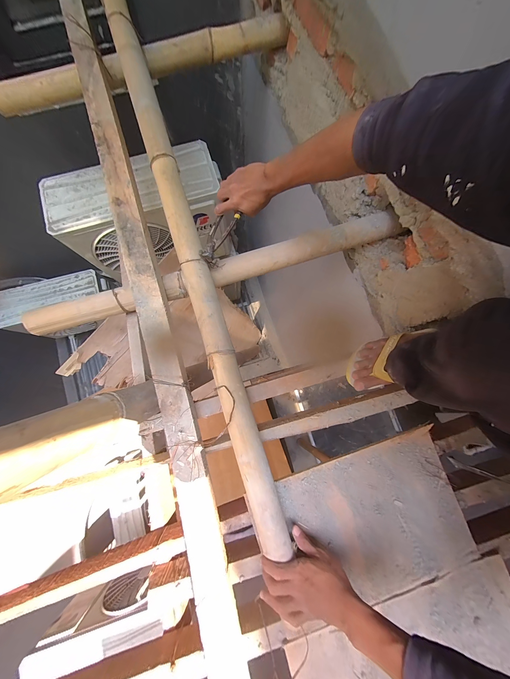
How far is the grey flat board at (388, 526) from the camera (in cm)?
42.5
